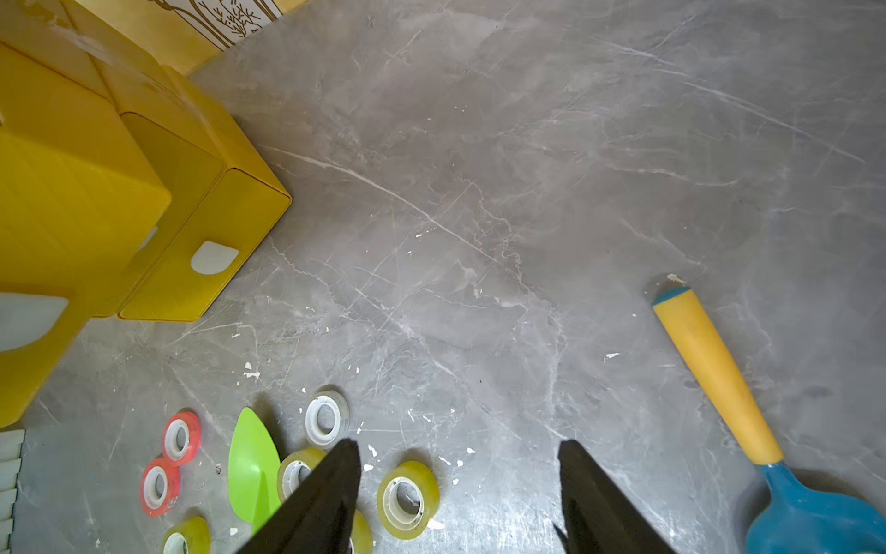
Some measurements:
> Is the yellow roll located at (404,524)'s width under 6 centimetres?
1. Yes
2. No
1
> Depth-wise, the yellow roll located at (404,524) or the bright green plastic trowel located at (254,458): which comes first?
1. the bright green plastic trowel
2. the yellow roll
2
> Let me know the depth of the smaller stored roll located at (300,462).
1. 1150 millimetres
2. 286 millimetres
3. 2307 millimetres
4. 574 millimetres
2
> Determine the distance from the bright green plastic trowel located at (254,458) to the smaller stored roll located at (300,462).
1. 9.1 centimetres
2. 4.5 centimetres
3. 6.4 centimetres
3
